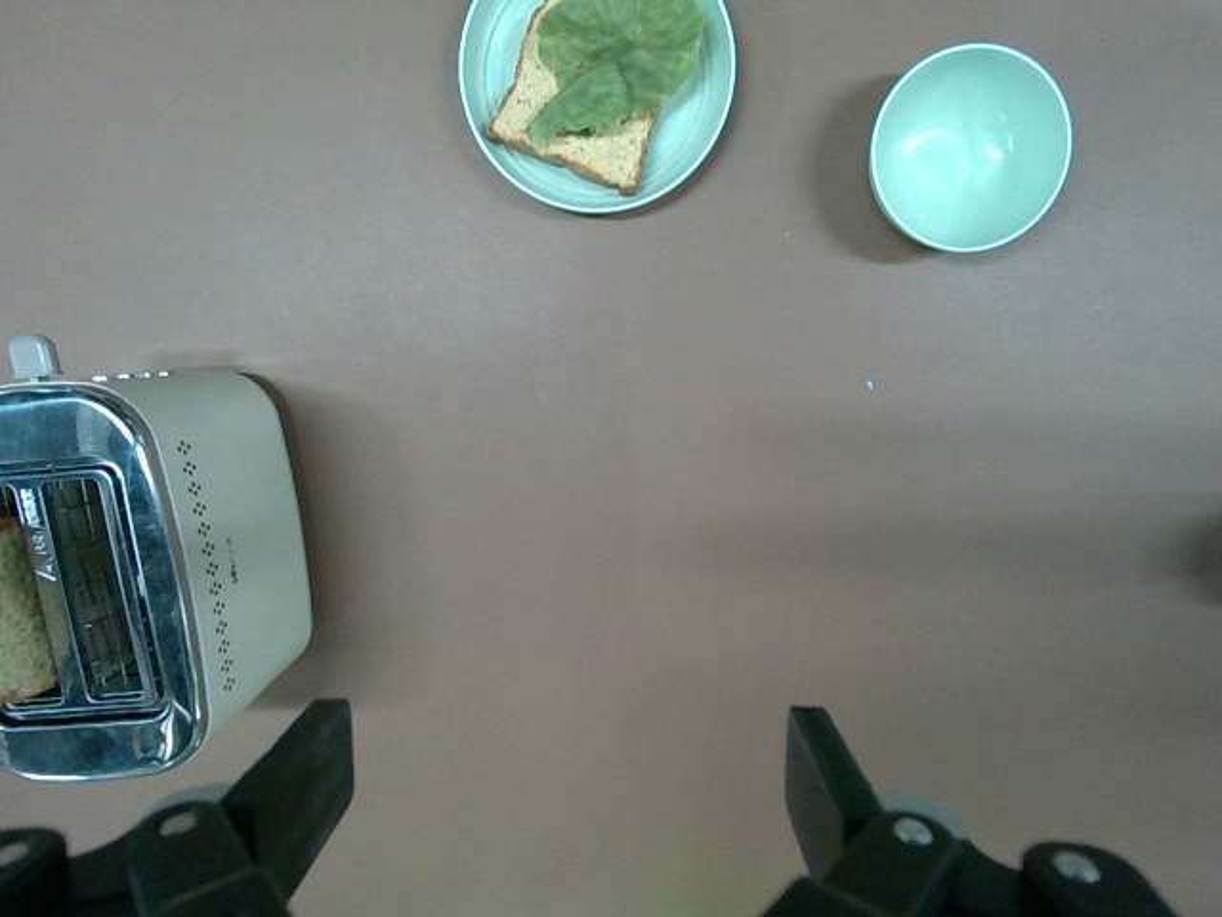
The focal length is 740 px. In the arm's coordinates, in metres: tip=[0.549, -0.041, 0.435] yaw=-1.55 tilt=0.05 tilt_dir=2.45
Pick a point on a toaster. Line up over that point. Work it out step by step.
Toaster: at (146, 482)
Going straight down, the gripper lands at: (623, 473)
Error right in the picture ≈ -0.275 m
Error up in the picture ≈ 0.023 m
Picture right, in the arm's axes = (cos(yaw), sin(yaw)) = (cos(-1.55), sin(-1.55)) = (0.021, -1.000)
Picture up, in the arm's axes = (-sin(yaw), cos(yaw)) = (1.000, 0.021)
Move = error right × picture right + error up × picture up = -0.275 × (0.021, -1.000) + 0.023 × (1.000, 0.021) = (0.017, 0.275) m
New position = tip + move = (0.549, -0.041) + (0.017, 0.275) = (0.566, 0.234) m
Length of the move = √(0.017² + 0.275²) = 0.276 m
Lined up before the move (within 0.02 m)? 0.276 ≥ 0.02, so no
